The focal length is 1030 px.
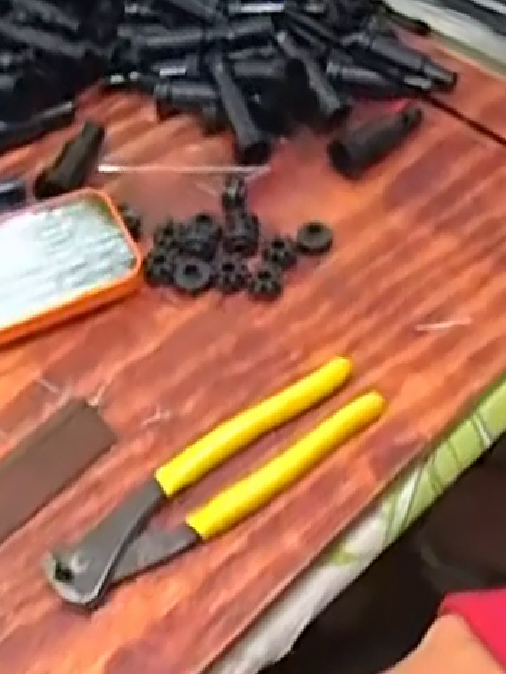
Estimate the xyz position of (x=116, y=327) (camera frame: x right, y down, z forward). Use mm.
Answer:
(-71, -5, 542)

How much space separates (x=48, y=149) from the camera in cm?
64.2

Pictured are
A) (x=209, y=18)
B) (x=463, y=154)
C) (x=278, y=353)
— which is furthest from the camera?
(x=209, y=18)

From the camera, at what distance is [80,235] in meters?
0.554

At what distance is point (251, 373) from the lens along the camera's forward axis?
0.516 metres

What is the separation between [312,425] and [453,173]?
0.195 m

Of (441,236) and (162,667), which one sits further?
(441,236)

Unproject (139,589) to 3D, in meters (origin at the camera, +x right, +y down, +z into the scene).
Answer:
(-0.048, 0.107, 0.445)

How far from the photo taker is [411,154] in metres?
0.596

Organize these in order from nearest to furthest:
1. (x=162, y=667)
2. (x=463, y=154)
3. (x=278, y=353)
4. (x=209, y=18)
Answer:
(x=162, y=667) < (x=278, y=353) < (x=463, y=154) < (x=209, y=18)

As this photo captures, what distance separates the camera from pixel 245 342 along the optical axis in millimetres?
525

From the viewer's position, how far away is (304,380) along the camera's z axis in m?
0.496

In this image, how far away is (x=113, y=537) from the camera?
452mm

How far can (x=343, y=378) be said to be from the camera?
498 mm

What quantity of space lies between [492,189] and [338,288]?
0.387ft

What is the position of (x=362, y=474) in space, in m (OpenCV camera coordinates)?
(0.050, 0.063, 0.473)

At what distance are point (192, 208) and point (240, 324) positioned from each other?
0.107 metres

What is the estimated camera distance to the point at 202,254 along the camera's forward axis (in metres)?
0.557

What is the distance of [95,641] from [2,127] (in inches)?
12.57

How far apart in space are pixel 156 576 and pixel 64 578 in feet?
0.126

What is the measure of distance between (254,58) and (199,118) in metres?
0.058

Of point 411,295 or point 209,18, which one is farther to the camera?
point 209,18

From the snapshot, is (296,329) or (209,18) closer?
(296,329)
